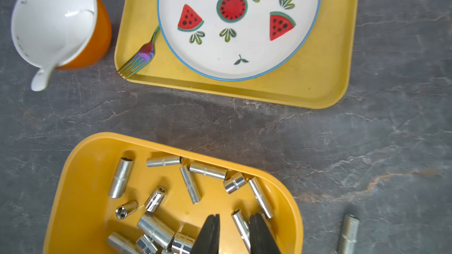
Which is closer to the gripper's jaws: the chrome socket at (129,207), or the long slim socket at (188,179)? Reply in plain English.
That would be the long slim socket.
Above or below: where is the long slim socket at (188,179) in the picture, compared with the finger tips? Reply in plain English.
In the picture, the long slim socket at (188,179) is above the finger tips.
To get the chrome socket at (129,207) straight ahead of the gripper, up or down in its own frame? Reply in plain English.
In the end effector's frame, the vertical direction toward the chrome socket at (129,207) is down.
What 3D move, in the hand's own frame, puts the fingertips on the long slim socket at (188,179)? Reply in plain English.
It's 2.3 inches to the left, 2.6 inches down and 4.0 inches forward.
